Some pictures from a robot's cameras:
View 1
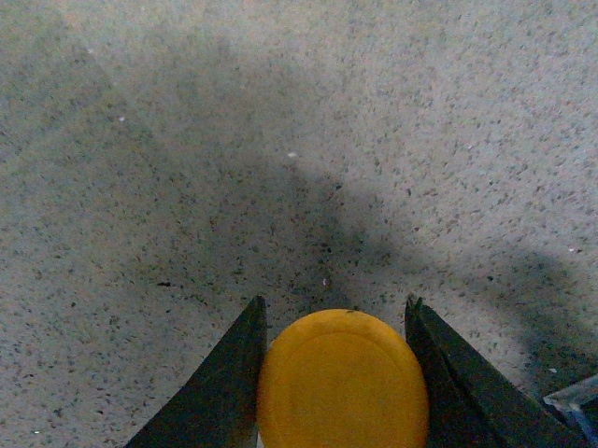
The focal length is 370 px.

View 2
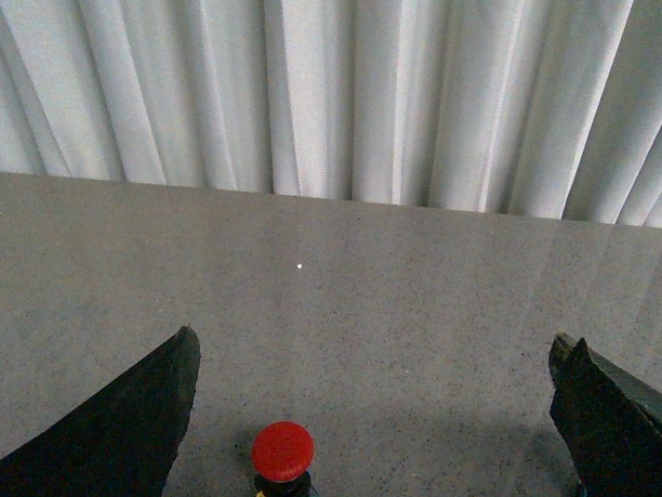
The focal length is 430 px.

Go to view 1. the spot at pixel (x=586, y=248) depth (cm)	17
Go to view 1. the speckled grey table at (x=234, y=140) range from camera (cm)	21
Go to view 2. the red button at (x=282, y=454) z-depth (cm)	25
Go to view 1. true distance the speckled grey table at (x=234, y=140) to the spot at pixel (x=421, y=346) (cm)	16
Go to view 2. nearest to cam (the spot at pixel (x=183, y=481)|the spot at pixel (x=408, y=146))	spot at pixel (x=183, y=481)
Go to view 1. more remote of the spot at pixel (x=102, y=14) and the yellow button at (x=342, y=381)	spot at pixel (x=102, y=14)
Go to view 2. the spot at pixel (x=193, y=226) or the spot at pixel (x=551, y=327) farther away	spot at pixel (x=193, y=226)
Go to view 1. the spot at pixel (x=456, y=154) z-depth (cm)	19
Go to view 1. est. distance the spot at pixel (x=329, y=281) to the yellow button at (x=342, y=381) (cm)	9
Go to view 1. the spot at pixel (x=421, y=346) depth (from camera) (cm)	9
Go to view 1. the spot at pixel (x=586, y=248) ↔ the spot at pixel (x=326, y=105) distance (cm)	15
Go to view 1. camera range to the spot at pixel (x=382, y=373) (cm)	8
